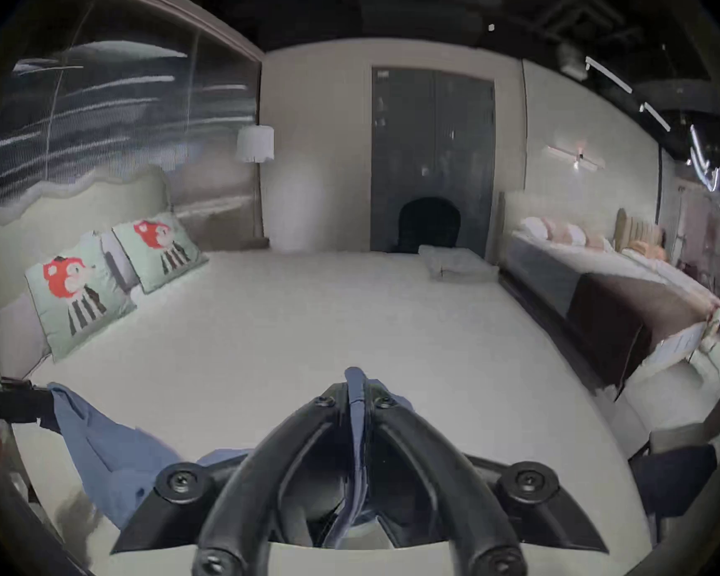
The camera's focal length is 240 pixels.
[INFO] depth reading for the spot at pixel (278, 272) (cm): 96.9
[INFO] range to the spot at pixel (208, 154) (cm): 162.7
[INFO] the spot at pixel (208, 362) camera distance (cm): 45.5
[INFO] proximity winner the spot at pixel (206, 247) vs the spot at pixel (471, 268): spot at pixel (471, 268)
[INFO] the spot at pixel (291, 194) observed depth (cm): 261.6
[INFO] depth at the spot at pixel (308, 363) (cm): 47.9
